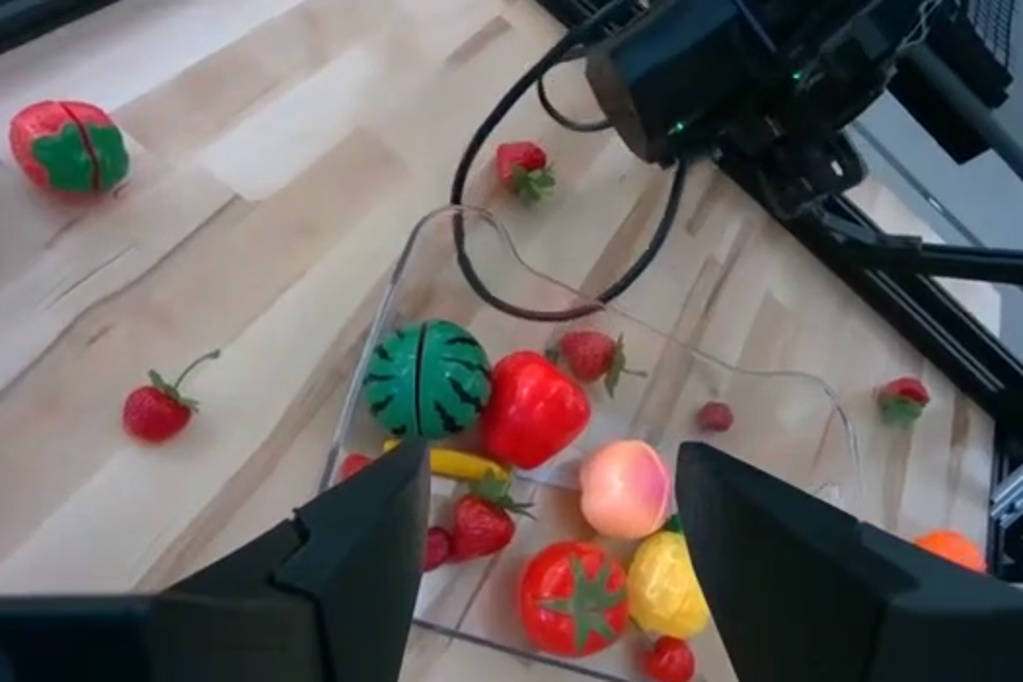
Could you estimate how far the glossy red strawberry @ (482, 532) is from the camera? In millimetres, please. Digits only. 304
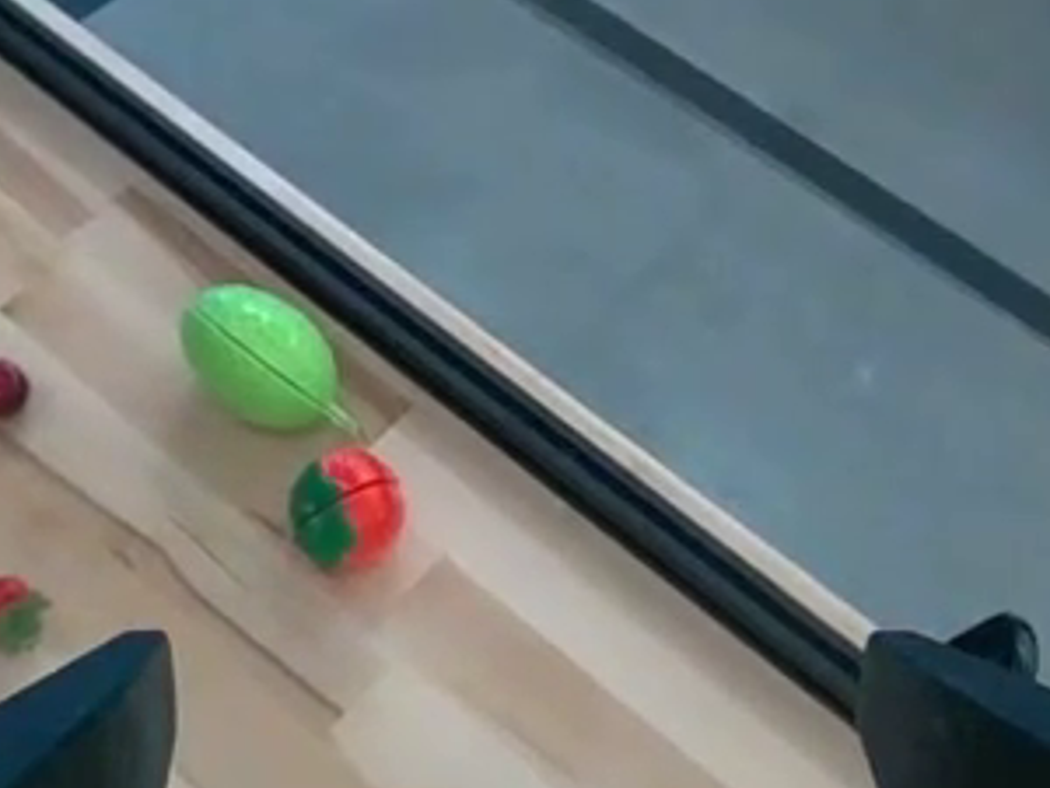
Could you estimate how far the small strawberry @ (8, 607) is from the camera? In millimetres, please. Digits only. 412
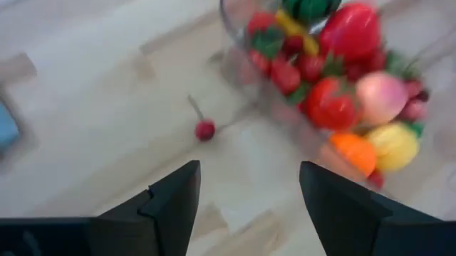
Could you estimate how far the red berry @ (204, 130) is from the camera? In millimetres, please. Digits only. 230
